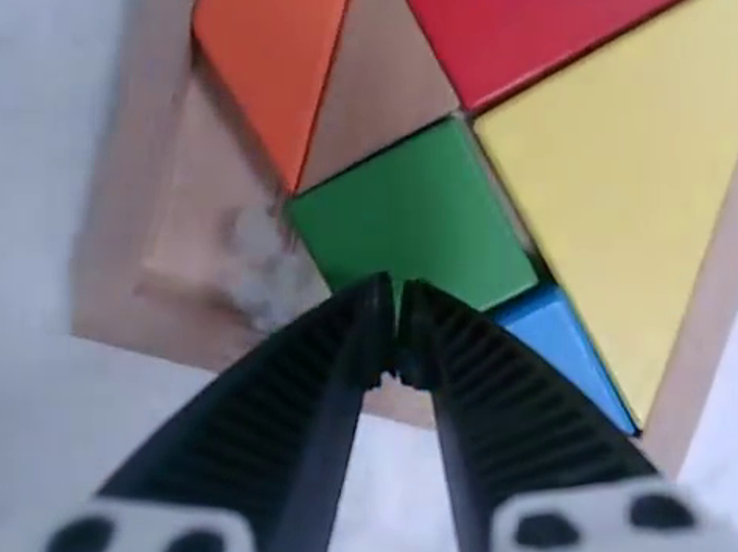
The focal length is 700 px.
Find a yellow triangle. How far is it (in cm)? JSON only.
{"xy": [653, 145], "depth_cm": 12.4}
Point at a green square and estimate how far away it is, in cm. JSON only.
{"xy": [411, 218], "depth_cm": 12.5}
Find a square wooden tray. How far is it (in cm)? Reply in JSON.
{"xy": [131, 224], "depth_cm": 12.6}
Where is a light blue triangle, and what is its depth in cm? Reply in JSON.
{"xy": [569, 342], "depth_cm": 12.8}
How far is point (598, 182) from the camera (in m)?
0.125
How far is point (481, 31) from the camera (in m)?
0.121
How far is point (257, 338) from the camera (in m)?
0.131
